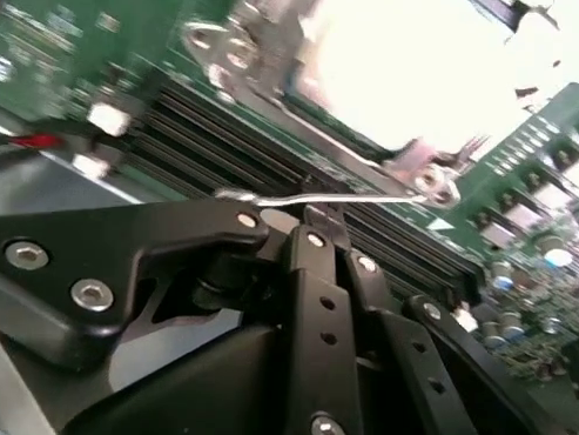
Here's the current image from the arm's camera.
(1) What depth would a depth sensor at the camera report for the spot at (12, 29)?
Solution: 14.1 cm.
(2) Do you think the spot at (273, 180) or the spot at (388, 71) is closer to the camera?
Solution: The spot at (388, 71).
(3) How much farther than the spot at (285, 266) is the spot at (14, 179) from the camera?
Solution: 4.1 cm.
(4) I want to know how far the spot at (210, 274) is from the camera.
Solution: 10.8 cm.
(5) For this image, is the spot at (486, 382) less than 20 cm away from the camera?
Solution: Yes.
